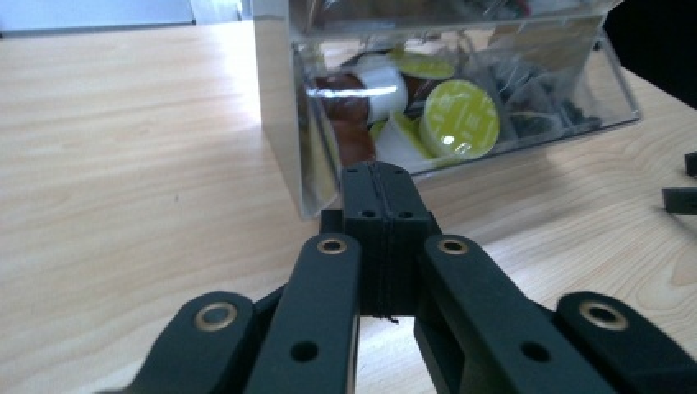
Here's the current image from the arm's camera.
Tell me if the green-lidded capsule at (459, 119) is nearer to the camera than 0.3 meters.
yes
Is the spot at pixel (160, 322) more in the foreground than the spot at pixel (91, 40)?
yes
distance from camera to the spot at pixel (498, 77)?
roughly 0.285 meters
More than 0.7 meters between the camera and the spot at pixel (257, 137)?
no
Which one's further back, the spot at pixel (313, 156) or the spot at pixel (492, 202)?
the spot at pixel (492, 202)
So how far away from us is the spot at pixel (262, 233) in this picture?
roughly 0.264 meters
